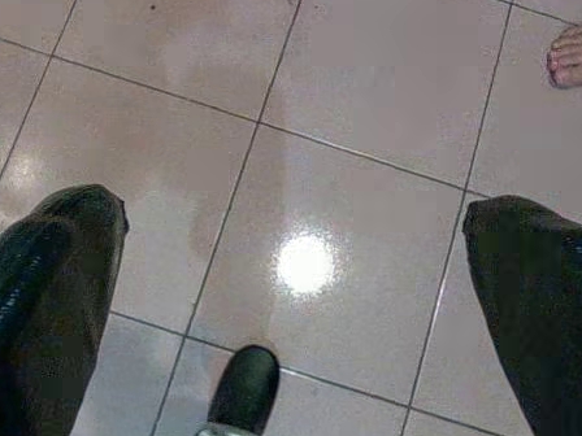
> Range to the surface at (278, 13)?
28.5in
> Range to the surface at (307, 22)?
28.5in
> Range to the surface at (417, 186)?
27.5in
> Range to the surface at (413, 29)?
29.0in
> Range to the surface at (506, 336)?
3.6in
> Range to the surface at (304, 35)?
28.4in
